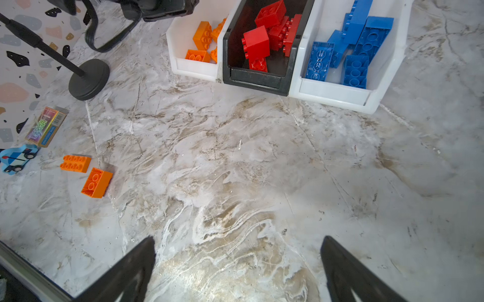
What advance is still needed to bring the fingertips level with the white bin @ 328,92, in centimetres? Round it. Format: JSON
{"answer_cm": 19}
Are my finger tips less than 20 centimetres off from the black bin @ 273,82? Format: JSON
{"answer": false}
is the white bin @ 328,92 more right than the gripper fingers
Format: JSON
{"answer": true}
